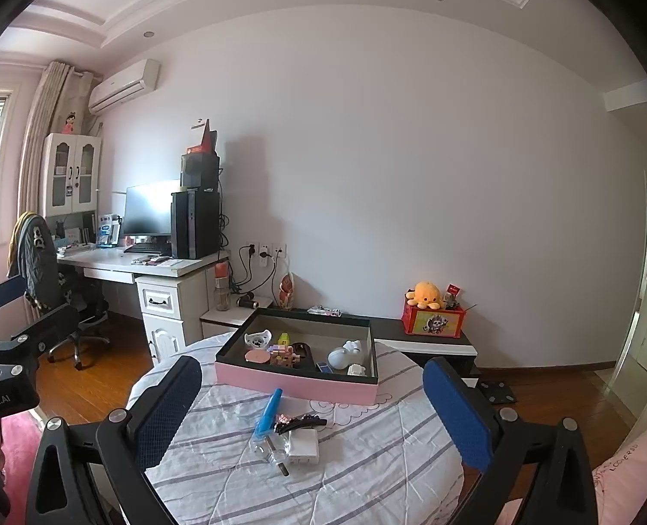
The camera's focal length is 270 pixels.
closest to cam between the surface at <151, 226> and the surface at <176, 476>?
the surface at <176, 476>
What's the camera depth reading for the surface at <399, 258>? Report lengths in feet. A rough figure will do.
approx. 5 ft
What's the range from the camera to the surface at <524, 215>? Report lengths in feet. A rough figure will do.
approx. 4 ft
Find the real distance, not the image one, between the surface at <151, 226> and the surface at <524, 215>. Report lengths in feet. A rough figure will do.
approx. 8 ft
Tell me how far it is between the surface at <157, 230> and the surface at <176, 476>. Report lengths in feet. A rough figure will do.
approx. 5 ft
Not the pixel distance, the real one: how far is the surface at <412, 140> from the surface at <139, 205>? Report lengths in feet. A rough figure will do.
approx. 6 ft
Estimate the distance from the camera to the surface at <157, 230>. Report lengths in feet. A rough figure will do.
approx. 5 ft
